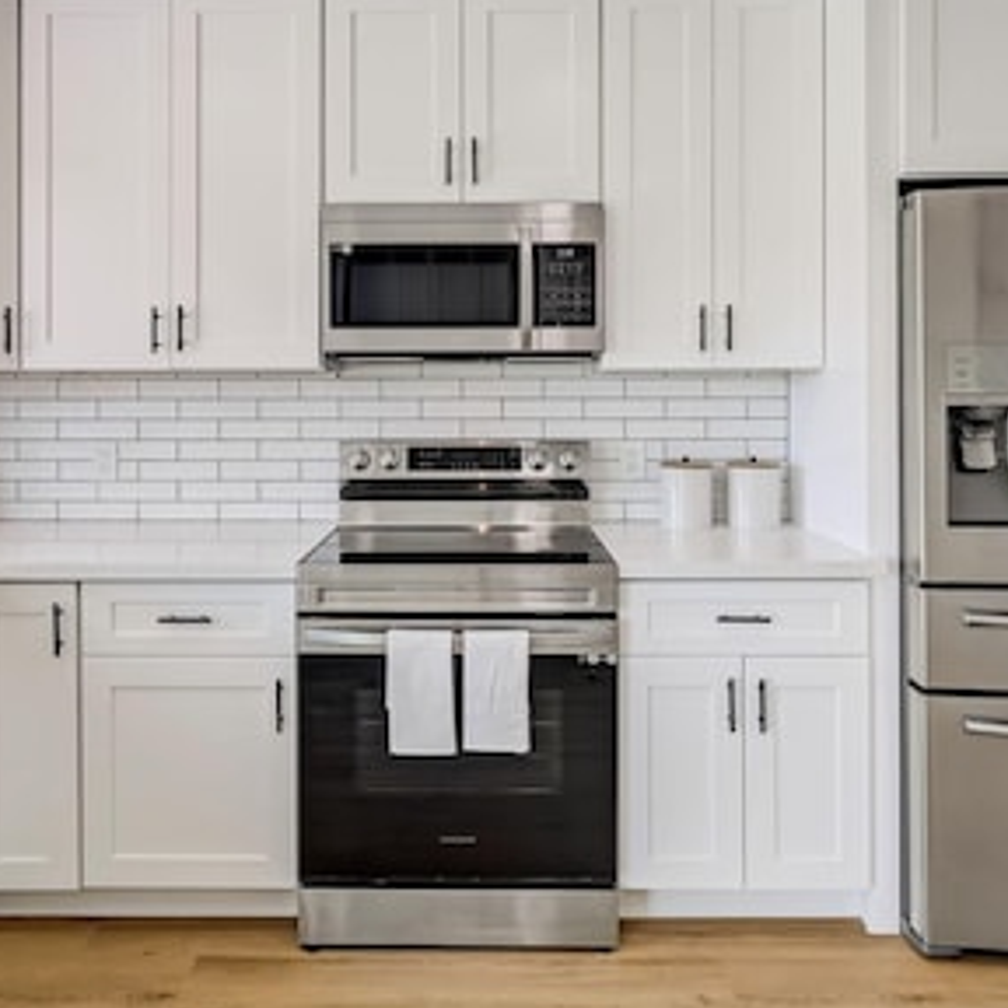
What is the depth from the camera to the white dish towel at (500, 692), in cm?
244.7
